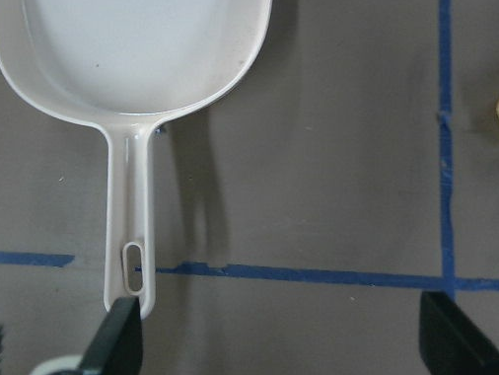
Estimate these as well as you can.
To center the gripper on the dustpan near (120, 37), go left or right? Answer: For the dustpan near (120, 37), it's left.
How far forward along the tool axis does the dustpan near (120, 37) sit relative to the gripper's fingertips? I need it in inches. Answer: The dustpan near (120, 37) is 9.3 inches ahead.
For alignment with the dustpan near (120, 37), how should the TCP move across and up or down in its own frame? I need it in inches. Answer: The gripper should go 4.6 inches to the left and 4.7 inches up.
